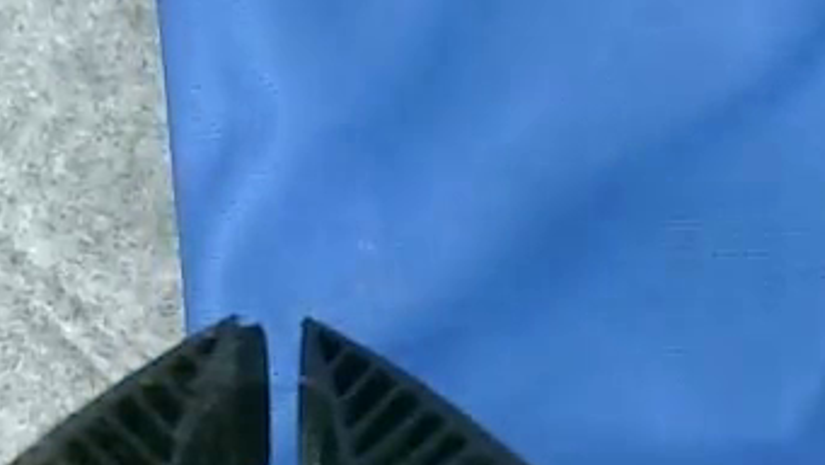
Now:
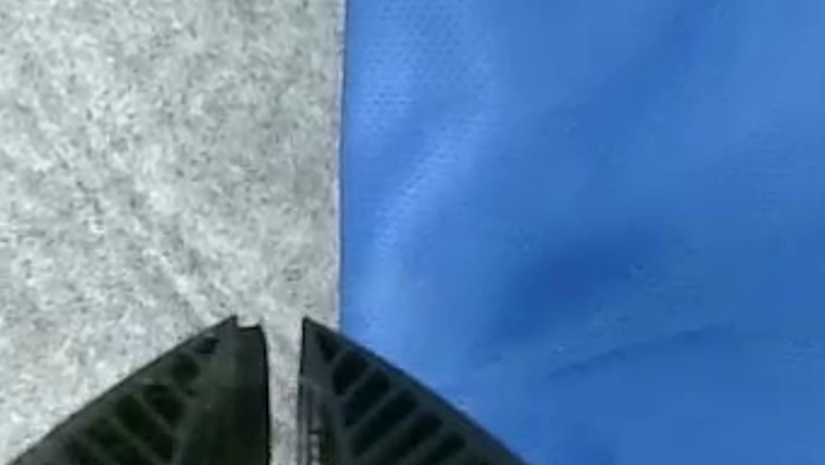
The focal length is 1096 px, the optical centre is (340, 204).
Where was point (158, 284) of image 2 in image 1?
[46, 332]
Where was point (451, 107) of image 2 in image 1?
[256, 136]
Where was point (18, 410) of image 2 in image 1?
out of view
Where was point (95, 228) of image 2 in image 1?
out of view
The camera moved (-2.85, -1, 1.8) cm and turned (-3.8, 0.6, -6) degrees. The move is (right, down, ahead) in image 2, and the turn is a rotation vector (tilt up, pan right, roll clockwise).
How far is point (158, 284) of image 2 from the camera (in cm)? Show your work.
In image 1: (46, 332)
Lens distortion: small
With the camera's turn undone = (46, 332) rotated by (3.8, -0.6, 6) degrees = (27, 227)
Shift in x = 27 - 158 = -131 px
Pixels from centre = 27 - 340 = -313 px
Depth = (focal length × move right - pixels from centre × move ahead) / shift = (1096 × (-2.85) - (-313) × 1.8) / (-131) = (-3123.6 - (-563.4)) / (-131) = -2560.2 / (-131) = 19.5 cm
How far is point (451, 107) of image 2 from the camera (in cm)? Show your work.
In image 1: (256, 136)
Lens distortion: small
With the camera's turn undone = (256, 136) rotated by (3.8, -0.6, 6) degrees = (255, 54)
Shift in x = 255 - 451 = -196 px
Pixels from centre = 255 - 340 = -85 px
Depth = (focal length × move right - pixels from centre × move ahead) / shift = (1096 × (-2.85) - (-85) × 1.8) / (-196) = (-3123.6 - (-153)) / (-196) = -2970.6 / (-196) = 15.2 cm
